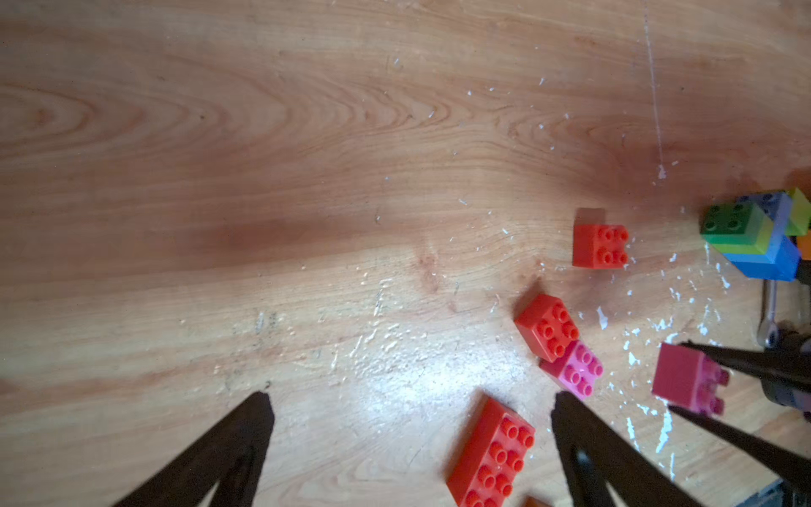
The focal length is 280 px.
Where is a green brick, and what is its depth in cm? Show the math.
Location: (733, 222)
Endpoints: (737, 203), (737, 244)
Size in pixels = 244 − 203 = 41 px
Real size ≈ 3.6 cm
Depth = focal length × real size ÷ size in pixels = 280 × 3.6 ÷ 41 = 24.6 cm
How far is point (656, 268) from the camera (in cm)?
26.1
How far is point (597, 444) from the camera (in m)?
0.07
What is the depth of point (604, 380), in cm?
24.3
